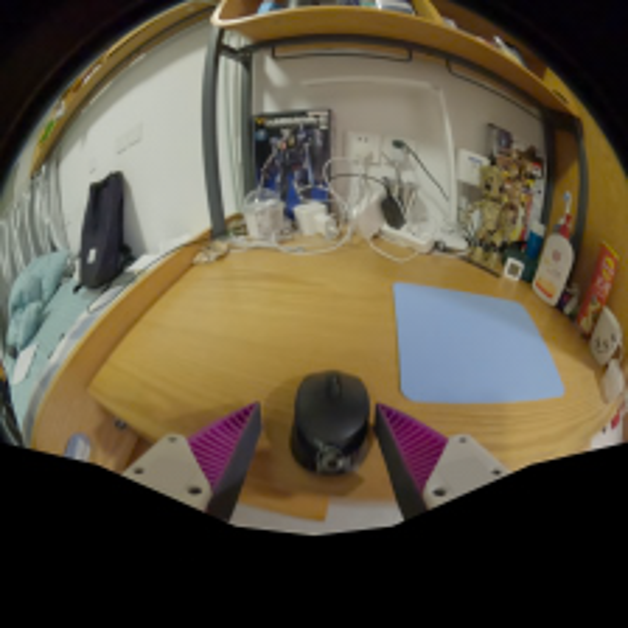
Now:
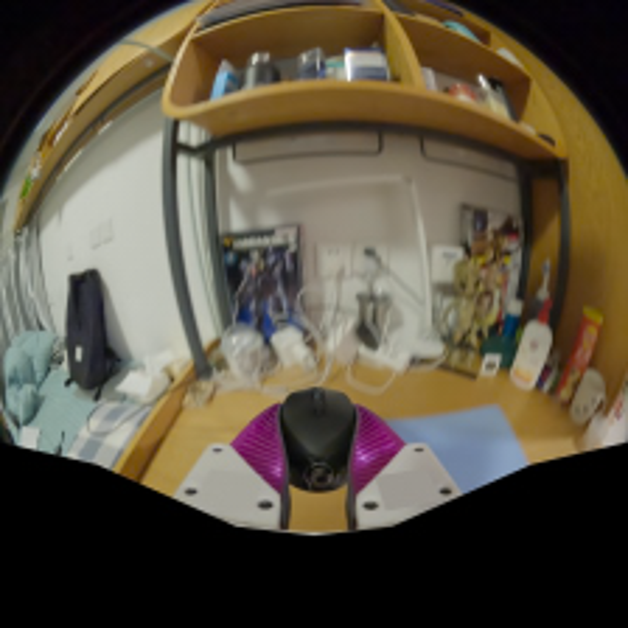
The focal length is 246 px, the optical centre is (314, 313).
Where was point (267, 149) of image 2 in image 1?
[304, 55]
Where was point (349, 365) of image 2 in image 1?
[371, 237]
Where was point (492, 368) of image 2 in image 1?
[514, 274]
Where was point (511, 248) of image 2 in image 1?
[535, 173]
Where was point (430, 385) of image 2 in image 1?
[453, 268]
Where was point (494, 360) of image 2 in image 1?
[517, 264]
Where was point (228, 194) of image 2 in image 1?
[263, 87]
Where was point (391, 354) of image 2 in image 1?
[414, 233]
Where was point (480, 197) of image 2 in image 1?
[506, 122]
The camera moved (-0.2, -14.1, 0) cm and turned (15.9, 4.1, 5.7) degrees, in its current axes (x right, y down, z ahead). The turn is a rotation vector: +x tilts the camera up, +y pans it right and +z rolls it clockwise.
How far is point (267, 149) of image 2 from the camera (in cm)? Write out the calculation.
Match in image 1: (304, 55)
Lens distortion: too large to triangulate
Depth ≈ 50.3 cm
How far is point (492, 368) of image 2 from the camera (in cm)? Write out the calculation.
Match in image 1: (514, 274)
Lens distortion: too large to triangulate
Depth ≈ 44.2 cm
